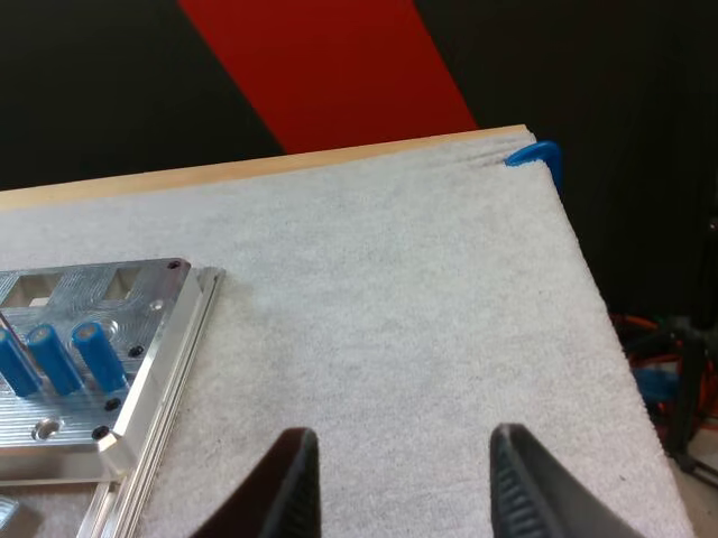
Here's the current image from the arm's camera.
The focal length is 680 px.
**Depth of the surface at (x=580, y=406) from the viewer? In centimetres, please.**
approx. 45 cm

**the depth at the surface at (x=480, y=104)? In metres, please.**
approx. 1.06 m

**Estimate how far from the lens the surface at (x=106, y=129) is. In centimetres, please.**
approx. 110 cm

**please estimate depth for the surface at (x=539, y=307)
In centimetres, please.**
approx. 53 cm

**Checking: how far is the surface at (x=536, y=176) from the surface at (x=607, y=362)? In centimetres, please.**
approx. 25 cm

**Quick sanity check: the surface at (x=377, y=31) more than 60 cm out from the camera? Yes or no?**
yes

